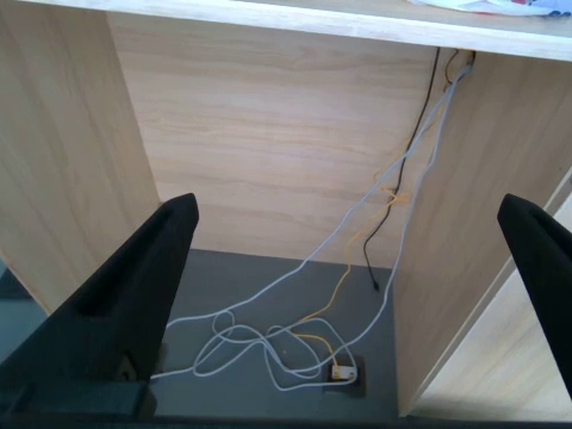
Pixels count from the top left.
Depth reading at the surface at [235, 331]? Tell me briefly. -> It's roughly 1.116 metres from the lens.
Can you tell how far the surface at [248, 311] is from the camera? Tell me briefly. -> It's roughly 1.154 metres from the lens.
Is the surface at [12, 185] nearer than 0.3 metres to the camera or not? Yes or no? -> no
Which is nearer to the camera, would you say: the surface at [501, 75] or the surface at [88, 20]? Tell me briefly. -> The surface at [501, 75] is nearer the lens.
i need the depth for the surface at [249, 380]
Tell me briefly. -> It's about 1.037 metres away.
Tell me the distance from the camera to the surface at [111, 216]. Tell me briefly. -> I'd say 0.931 metres.
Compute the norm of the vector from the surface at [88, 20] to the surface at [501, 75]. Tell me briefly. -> About 0.735 metres, straight-line.
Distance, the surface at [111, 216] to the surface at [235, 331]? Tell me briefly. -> 0.448 metres
